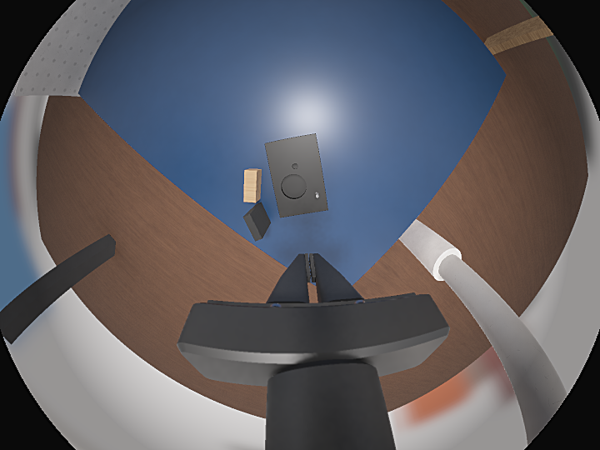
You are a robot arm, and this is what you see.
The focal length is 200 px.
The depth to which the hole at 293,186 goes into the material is 9 millimetres.
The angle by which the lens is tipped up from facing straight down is 20 deg.
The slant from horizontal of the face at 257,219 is 89 deg.
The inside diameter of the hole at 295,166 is 10 millimetres.
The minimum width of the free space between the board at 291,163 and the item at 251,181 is 17 millimetres.
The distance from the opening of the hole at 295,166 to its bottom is 8 millimetres.
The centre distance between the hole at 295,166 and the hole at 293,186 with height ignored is 35 millimetres.
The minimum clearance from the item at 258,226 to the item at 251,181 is 7 millimetres.
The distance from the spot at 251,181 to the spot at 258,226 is 75 millimetres.
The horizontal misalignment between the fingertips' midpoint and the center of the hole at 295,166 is 51 millimetres.
